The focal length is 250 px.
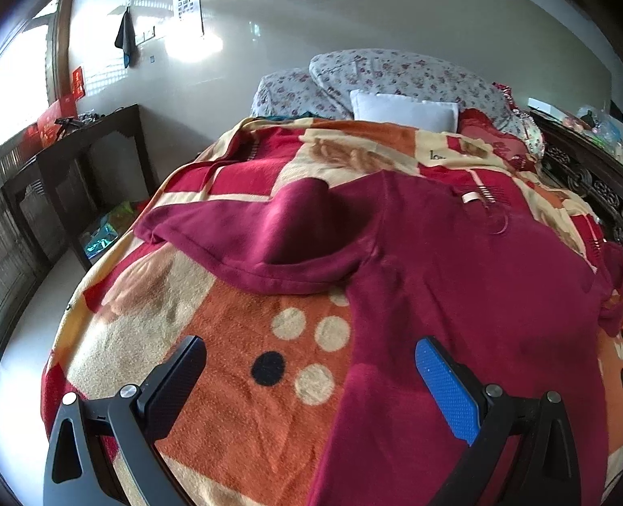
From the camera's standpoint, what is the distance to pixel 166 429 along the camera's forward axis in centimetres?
5.8

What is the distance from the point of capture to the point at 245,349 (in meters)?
0.198

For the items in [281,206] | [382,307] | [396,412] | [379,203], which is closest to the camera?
[396,412]

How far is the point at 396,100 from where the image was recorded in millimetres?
728

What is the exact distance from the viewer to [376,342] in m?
0.194

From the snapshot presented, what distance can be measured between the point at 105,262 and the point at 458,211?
0.496 meters

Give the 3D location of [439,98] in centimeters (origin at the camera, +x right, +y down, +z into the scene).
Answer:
(49.7, -61.0, 73.6)

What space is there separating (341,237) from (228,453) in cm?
24.0

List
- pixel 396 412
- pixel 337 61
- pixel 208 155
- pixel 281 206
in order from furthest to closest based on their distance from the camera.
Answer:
pixel 337 61 → pixel 208 155 → pixel 281 206 → pixel 396 412

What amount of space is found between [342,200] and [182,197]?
279mm

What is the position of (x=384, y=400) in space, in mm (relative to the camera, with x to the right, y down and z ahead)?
(55, 111, 157)

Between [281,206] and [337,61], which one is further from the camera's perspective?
[337,61]

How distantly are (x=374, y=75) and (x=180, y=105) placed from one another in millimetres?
1109

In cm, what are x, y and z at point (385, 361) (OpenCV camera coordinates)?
(6.1, 8.8, 18.1)

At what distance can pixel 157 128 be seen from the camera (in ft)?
4.068

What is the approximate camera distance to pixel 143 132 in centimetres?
125.2

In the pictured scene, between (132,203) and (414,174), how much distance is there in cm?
187.2

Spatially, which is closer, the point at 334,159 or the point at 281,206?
the point at 281,206

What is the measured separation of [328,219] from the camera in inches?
10.34

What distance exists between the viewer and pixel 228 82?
3.458 ft

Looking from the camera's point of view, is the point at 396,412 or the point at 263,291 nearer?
the point at 396,412

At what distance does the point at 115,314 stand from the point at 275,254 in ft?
0.626

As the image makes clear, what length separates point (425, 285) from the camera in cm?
23.7
